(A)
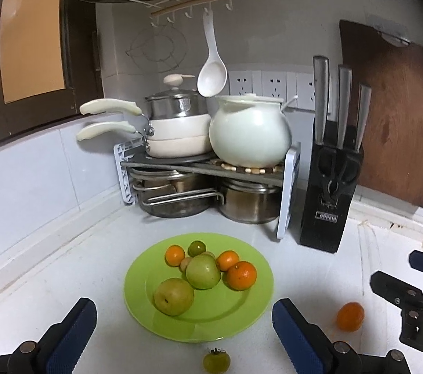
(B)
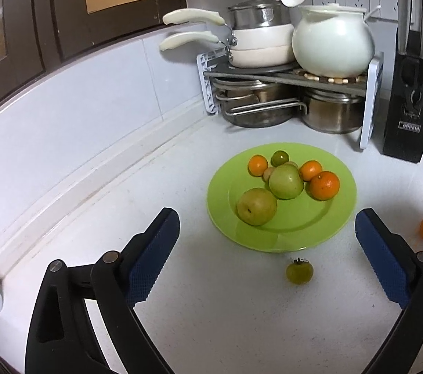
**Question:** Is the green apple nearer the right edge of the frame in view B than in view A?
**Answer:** yes

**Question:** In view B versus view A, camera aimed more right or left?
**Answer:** left

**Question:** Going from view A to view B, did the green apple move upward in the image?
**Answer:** yes

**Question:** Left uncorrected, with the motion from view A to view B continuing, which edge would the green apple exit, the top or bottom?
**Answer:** top

